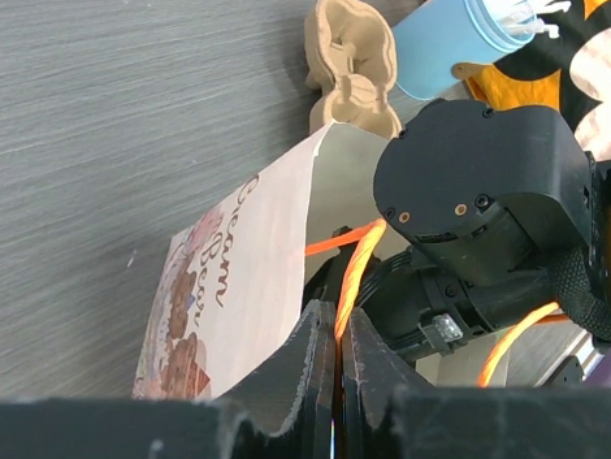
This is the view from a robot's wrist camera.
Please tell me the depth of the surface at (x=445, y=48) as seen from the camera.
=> It's about 59.0 cm away.
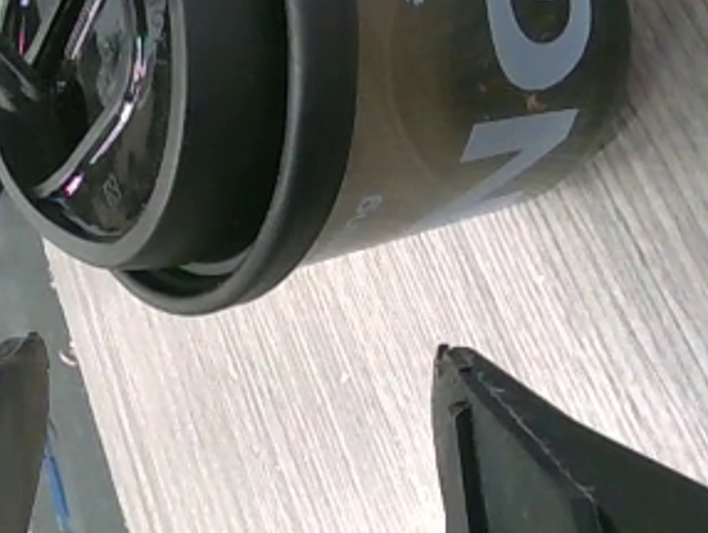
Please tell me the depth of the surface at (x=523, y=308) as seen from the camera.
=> It's about 22.9 cm away.
